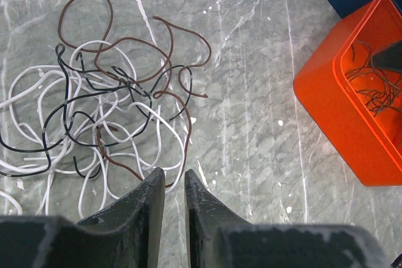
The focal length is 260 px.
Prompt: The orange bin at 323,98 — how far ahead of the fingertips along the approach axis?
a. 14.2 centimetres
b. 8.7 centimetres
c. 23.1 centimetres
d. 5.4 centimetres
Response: a.

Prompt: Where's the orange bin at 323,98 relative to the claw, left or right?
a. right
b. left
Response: a.

